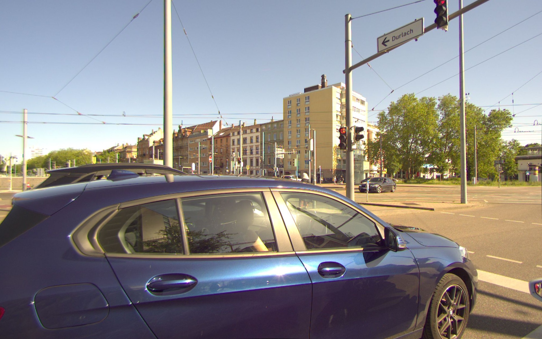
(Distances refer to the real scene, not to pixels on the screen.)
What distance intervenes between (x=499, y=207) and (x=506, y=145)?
229ft

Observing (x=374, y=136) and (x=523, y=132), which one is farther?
(x=374, y=136)

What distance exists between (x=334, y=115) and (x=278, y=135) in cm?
1754

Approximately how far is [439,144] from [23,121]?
233 ft

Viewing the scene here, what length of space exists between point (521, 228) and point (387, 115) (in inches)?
2642

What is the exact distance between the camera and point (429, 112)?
59154 mm

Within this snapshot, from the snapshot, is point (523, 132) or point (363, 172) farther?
point (363, 172)

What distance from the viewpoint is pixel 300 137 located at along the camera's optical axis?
7382 cm

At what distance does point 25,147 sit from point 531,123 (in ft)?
140

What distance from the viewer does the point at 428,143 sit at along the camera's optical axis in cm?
6080

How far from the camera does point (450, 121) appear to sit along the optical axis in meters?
61.4

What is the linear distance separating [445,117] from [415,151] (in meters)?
10.7

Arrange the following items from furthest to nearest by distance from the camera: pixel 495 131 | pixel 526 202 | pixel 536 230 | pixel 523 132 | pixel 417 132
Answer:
pixel 495 131 > pixel 417 132 > pixel 523 132 > pixel 526 202 > pixel 536 230

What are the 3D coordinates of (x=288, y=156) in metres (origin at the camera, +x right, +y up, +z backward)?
(4.25, 4.03, -76.73)

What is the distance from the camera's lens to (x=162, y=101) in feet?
27.6

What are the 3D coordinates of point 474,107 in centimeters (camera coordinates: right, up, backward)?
(5207, 1592, -7199)

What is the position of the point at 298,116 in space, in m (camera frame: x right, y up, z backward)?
(6.76, 14.15, -74.97)

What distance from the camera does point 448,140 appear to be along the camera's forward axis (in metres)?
67.1

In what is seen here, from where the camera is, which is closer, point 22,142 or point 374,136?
point 22,142

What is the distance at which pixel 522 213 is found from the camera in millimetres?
10769

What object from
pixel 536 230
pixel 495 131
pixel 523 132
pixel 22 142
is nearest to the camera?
pixel 536 230

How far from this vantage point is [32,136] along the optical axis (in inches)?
1017

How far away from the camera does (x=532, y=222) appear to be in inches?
347
